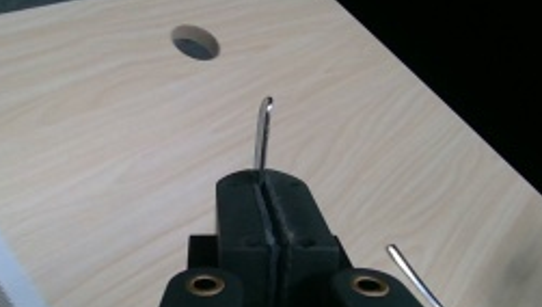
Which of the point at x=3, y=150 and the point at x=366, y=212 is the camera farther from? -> The point at x=366, y=212.
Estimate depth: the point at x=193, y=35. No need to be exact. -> 47cm.
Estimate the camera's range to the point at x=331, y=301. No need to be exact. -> 7cm.
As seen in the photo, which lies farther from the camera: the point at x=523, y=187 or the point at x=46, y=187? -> The point at x=523, y=187.
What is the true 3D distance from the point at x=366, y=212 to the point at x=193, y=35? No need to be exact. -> 24cm.
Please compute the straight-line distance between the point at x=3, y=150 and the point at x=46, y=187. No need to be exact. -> 4cm.
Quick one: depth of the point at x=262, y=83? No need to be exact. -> 46cm.
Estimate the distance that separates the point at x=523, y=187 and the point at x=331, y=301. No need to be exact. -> 55cm.
